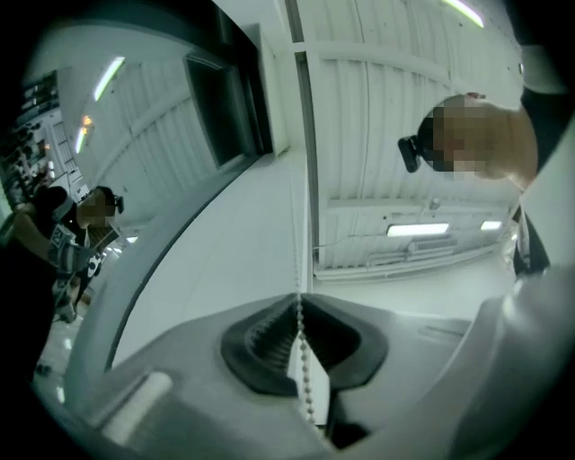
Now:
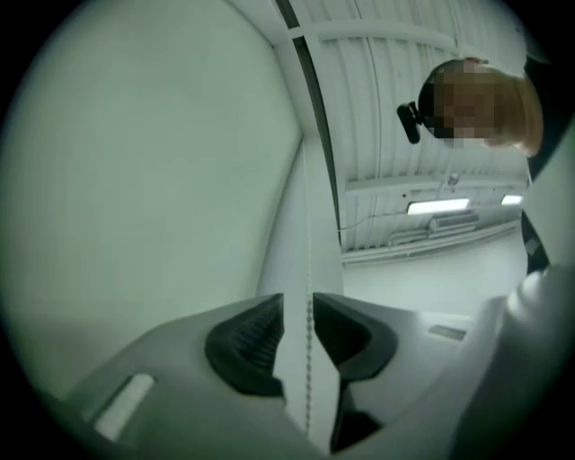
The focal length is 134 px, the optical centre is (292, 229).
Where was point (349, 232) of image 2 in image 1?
[327, 250]
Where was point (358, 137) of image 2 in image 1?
[343, 157]
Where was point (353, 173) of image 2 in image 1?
[336, 192]
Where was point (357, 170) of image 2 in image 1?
[340, 189]
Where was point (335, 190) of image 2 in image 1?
[316, 207]
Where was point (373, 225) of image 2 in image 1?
[352, 244]
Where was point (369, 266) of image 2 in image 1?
[347, 286]
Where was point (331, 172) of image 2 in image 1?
[315, 188]
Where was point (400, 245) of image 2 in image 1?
[378, 266]
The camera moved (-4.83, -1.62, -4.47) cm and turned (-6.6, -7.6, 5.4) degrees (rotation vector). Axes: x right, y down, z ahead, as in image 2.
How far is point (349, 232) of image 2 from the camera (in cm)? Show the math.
Match in image 1: (327, 250)
Lens distortion: small
With the camera's turn undone = (327, 250) rotated by (6.6, 7.6, -5.4) degrees = (347, 231)
Parallax in x = 347 − 349 = -2 px, too small to triangulate
Depth ≈ 223.5 cm
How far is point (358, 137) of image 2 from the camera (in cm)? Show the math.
Match in image 1: (343, 157)
Lens distortion: too large to triangulate
Depth ≈ 115.6 cm
